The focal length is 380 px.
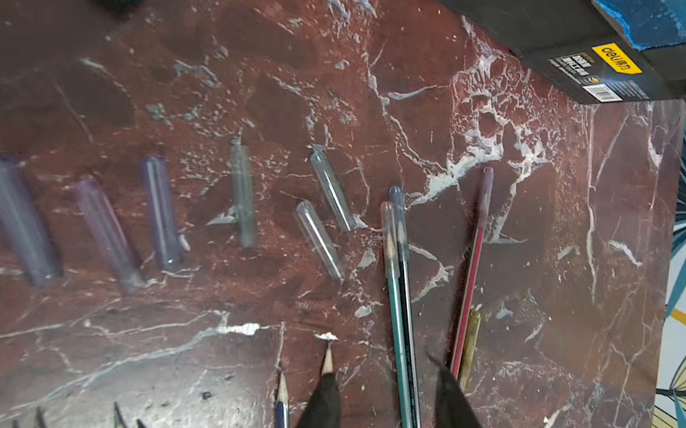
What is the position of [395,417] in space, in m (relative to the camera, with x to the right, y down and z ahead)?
(0.039, 0.133, 0.277)

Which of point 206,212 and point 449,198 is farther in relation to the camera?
point 449,198

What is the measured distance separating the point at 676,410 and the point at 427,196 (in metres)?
0.677

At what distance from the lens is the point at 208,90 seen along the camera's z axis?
0.610 ft

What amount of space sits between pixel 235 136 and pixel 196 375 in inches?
4.40

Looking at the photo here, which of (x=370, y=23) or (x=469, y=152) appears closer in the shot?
(x=370, y=23)

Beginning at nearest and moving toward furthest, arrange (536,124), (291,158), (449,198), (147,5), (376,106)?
(147,5) < (291,158) < (376,106) < (449,198) < (536,124)

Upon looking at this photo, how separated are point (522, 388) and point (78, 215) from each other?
1.239ft

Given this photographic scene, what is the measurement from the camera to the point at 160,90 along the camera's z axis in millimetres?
176

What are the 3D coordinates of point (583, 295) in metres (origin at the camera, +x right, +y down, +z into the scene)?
(0.279, 0.088, 0.416)

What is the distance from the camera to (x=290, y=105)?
20.8cm

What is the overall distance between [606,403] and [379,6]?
53.8 centimetres

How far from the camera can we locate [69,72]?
0.159 meters

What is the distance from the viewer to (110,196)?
0.172 meters

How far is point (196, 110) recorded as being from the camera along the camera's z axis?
18.4cm

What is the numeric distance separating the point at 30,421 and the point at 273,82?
0.548ft

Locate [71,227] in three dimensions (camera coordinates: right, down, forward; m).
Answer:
(-0.108, 0.004, 0.168)

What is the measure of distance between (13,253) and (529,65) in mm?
345

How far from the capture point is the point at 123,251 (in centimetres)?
17.8

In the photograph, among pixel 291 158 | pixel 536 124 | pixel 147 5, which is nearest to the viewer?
pixel 147 5

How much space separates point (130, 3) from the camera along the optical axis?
0.506 feet

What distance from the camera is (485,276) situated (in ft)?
1.035

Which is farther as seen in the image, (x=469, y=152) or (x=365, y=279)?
(x=469, y=152)
